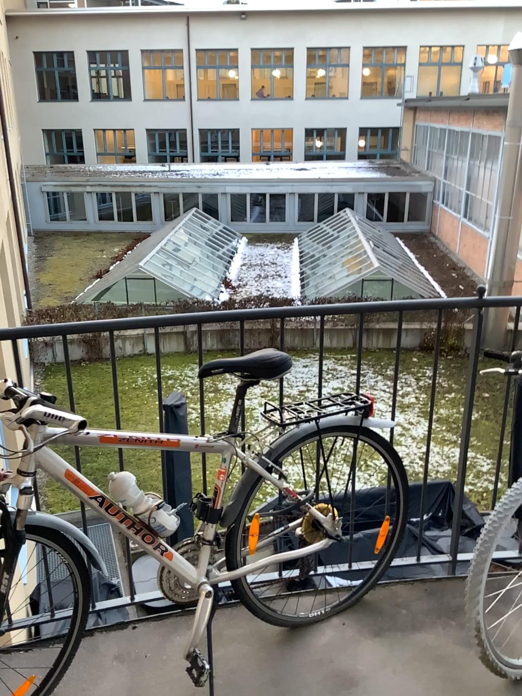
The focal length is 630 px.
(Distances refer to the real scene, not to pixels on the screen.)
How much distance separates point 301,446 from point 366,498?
386 mm

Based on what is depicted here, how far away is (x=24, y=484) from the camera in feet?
4.96

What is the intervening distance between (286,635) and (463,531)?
75 cm

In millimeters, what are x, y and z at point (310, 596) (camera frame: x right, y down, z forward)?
(167, 839, 2127)

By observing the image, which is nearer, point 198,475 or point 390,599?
point 198,475

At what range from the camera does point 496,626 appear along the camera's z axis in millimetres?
2003

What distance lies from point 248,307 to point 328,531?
2.60ft

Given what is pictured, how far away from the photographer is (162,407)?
1702mm

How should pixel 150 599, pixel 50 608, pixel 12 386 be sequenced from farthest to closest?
1. pixel 150 599
2. pixel 50 608
3. pixel 12 386

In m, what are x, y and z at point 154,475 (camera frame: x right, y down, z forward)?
(-0.29, 0.35, 1.72)

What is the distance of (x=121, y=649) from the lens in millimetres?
1930

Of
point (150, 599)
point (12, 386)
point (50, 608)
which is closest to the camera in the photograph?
point (12, 386)

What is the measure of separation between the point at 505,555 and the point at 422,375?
1.95 ft

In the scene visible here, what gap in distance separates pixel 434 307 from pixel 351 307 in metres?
0.27

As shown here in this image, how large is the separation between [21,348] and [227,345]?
0.58m

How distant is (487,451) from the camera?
7.27 feet

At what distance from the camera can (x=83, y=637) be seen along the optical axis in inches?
75.7

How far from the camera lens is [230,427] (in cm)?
178

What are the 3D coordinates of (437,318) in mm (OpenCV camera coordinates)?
(560, -93, 1990)

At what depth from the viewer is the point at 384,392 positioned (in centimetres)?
202

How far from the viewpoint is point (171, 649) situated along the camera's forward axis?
1942 millimetres

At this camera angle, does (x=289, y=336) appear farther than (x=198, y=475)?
Yes
